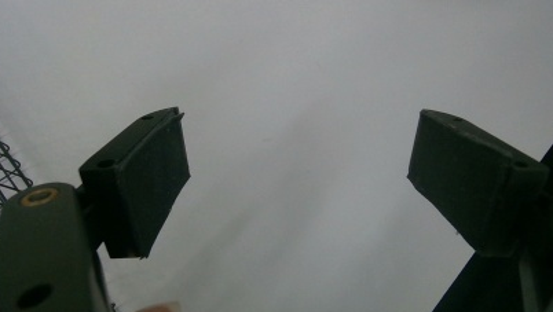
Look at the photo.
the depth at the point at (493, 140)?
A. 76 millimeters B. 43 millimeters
A
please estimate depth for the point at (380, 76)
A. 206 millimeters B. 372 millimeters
A
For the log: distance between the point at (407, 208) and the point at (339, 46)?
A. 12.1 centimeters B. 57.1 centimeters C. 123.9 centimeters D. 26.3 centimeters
A
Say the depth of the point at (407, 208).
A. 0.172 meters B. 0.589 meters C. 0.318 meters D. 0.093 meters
A
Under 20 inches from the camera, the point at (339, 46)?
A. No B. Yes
B
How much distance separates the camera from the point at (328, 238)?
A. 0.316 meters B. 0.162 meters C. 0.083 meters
B
